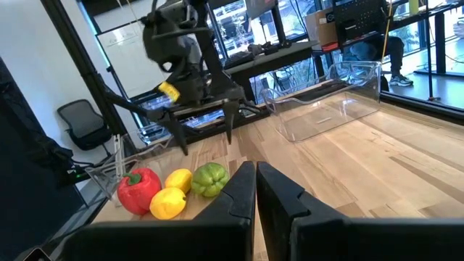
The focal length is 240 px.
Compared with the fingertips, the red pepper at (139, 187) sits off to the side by 0.189 m to the left.
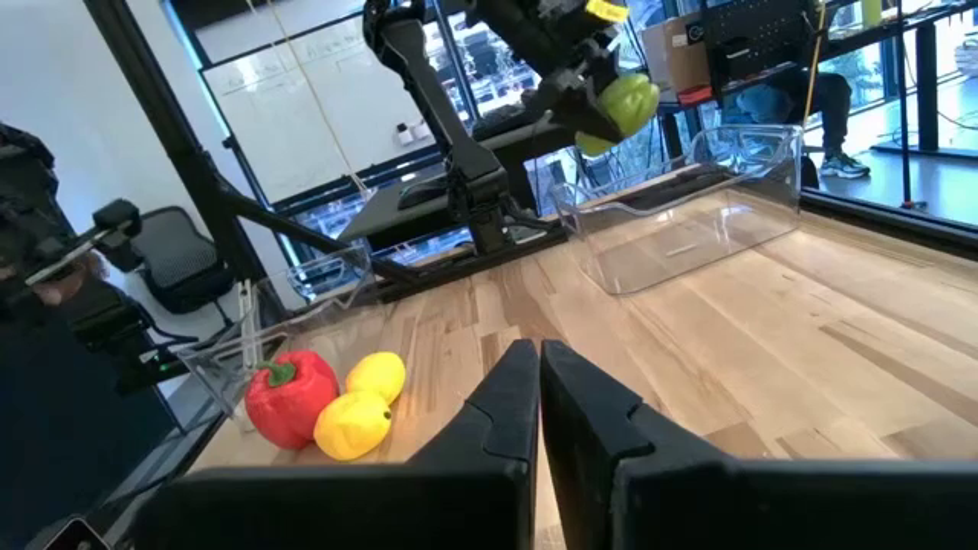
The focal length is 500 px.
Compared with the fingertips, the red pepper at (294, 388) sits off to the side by 0.190 m to the left.
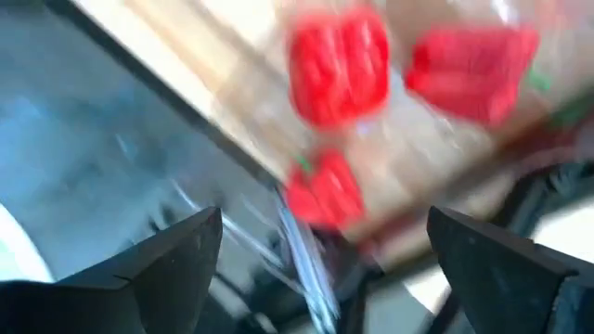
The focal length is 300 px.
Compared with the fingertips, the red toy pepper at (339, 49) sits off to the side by 0.012 m to the right.
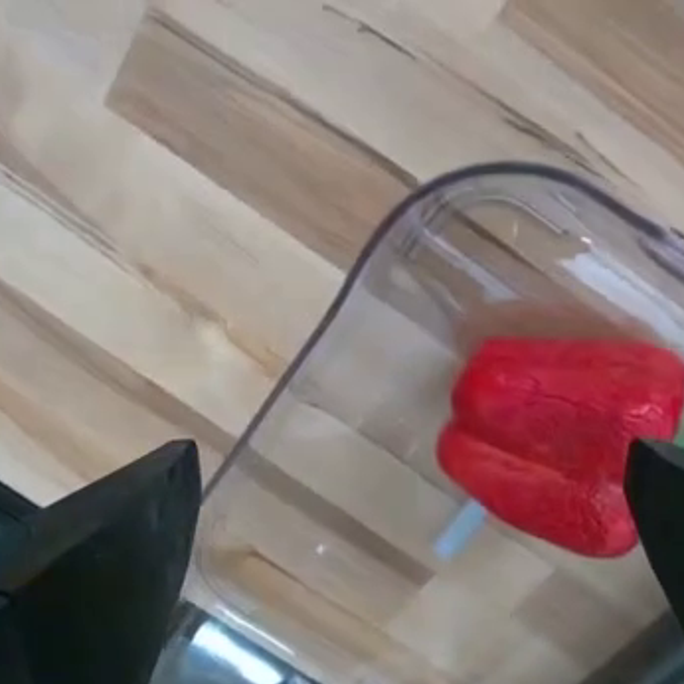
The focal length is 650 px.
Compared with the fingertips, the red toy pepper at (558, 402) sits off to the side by 0.049 m to the right.
